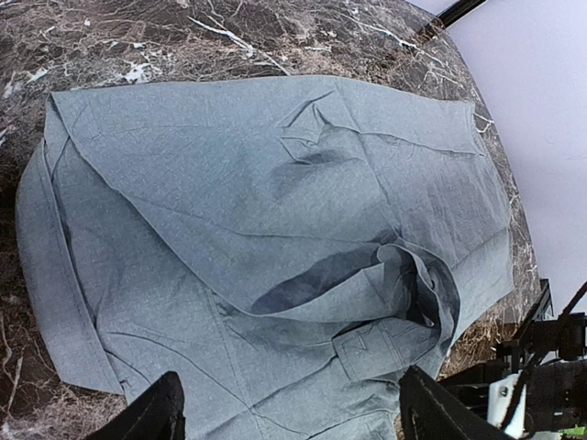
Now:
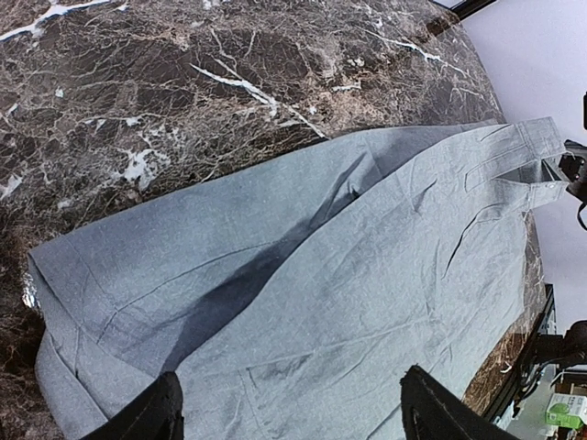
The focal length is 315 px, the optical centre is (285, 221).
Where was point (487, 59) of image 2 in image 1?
[471, 60]
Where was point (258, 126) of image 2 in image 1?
[235, 61]
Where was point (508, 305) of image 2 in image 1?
[496, 276]
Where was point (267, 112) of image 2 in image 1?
[244, 53]
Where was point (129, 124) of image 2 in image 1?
[135, 46]
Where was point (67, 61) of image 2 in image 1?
[96, 5]
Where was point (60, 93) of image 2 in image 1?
[87, 23]
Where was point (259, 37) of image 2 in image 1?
[244, 6]
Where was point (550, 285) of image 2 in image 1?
[546, 280]
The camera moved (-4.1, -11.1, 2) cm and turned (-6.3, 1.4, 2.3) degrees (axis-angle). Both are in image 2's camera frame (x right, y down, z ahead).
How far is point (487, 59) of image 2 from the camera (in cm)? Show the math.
In image 1: (471, 60)
Lens distortion: too large to triangulate
Estimated depth ≈ 58.2 cm
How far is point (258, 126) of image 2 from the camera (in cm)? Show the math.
In image 1: (235, 61)
Lens distortion: too large to triangulate
Estimated depth ≈ 24.2 cm
